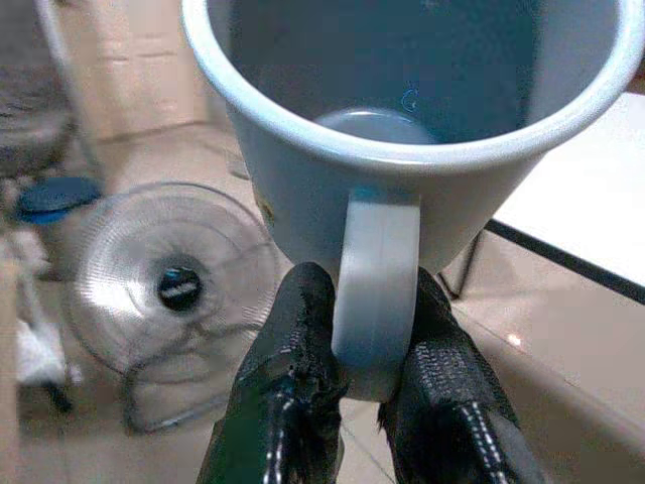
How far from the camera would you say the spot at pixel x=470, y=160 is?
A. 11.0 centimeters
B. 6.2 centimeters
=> B
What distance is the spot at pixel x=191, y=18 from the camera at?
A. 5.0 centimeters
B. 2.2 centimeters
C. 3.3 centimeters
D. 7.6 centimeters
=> D
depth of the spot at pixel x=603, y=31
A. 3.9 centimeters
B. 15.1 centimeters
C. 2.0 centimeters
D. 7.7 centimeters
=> D
